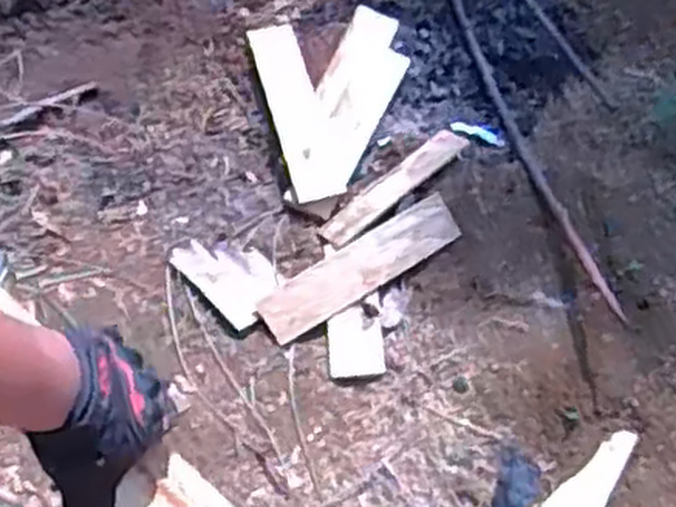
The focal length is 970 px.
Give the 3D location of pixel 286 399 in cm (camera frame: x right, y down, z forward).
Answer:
(-8.4, 23.9, 158.4)

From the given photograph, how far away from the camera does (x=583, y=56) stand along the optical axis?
2048mm

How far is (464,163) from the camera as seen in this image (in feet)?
5.908

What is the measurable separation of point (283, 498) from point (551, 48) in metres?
1.118

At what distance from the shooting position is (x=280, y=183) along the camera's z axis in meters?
1.825

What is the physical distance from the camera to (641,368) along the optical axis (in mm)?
1585

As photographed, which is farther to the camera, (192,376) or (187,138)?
(187,138)

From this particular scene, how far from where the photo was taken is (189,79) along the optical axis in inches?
73.94

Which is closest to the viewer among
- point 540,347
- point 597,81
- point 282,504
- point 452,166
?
point 282,504

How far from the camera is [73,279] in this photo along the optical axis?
1615 millimetres

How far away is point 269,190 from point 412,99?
34.4cm

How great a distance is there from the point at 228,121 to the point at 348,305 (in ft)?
1.490

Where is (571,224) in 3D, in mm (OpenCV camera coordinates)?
(419, -51, 1730)

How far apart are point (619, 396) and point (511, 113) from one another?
2.039 feet

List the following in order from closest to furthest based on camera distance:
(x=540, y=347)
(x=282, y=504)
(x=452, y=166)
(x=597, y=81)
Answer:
1. (x=282, y=504)
2. (x=540, y=347)
3. (x=452, y=166)
4. (x=597, y=81)

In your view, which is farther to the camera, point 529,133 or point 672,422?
point 529,133

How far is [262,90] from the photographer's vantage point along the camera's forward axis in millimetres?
1900

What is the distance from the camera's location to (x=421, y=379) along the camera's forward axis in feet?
5.324

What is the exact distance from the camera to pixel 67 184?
1.689 meters

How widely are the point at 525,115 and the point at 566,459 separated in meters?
0.698

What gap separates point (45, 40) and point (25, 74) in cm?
8.6

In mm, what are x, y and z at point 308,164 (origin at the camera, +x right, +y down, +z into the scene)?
(-55, -166, 1802)

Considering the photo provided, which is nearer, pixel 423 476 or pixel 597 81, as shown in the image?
pixel 423 476
